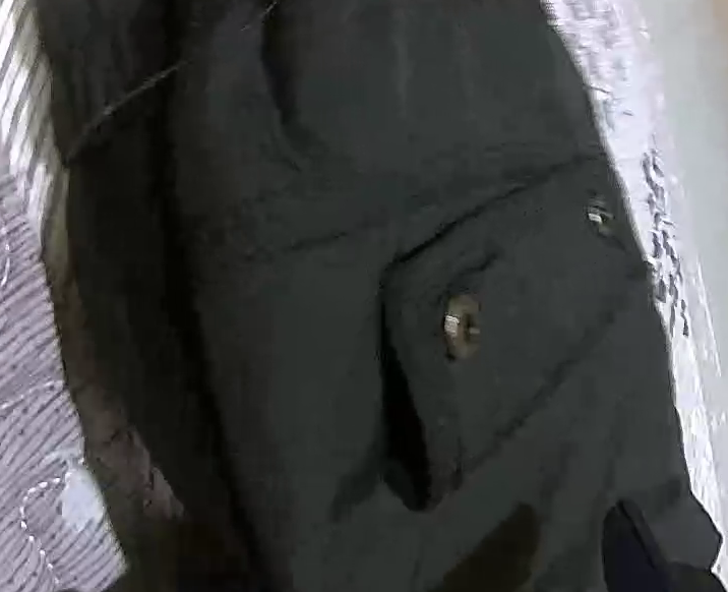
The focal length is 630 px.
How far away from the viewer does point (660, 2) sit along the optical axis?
683mm

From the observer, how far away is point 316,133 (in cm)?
11.8

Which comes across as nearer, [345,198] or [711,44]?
[345,198]

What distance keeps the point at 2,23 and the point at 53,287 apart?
51 millimetres

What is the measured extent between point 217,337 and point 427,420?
4.7 cm

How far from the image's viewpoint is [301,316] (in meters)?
0.111

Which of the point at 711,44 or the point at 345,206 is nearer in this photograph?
the point at 345,206

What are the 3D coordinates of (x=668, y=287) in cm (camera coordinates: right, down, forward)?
(25.0, -1.2, 47.3)

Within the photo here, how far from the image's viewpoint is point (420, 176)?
0.442 ft

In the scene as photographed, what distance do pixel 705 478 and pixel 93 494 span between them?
2.057ft

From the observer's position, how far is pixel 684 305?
1.755ft

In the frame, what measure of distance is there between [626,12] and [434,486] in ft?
1.726

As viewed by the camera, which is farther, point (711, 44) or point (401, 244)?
point (711, 44)

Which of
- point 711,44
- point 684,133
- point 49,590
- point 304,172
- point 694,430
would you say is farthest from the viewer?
point 711,44

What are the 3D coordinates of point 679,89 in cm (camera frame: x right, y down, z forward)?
(38.7, -27.5, 68.9)

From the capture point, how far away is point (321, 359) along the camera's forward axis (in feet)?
0.370

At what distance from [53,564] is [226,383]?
46mm

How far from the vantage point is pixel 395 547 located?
0.120 m

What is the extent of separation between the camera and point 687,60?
769 millimetres

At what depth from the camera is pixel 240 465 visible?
0.104 meters

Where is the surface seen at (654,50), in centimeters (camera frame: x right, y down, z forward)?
(30.7, -28.1, 59.8)

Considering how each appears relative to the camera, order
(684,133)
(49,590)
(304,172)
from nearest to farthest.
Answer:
(49,590) → (304,172) → (684,133)

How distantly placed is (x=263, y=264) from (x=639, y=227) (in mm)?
370
